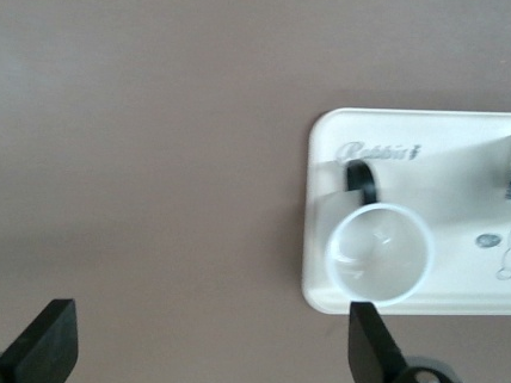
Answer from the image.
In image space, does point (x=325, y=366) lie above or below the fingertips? below
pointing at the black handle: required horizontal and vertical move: right 12.1cm; up 1.3cm
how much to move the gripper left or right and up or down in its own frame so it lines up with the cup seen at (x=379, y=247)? right 15.6cm; down 6.8cm
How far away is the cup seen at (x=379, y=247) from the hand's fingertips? around 36.5cm
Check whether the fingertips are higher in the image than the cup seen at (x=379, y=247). no
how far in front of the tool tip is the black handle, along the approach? around 26.8cm
